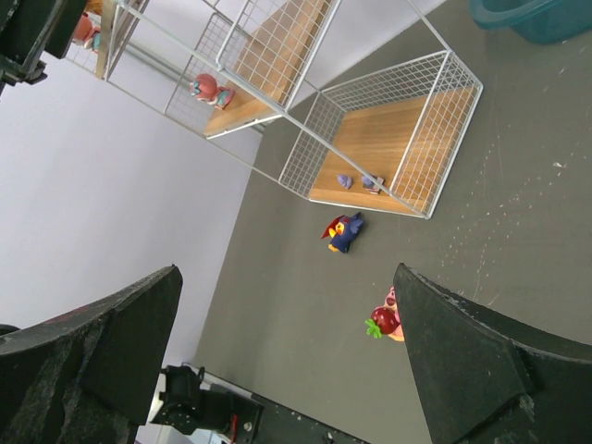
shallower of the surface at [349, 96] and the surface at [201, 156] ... the surface at [349, 96]
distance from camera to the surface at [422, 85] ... 23.1 inches
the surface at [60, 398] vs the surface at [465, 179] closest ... the surface at [60, 398]
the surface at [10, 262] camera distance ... 29.2 inches
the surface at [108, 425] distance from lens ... 3.6 inches
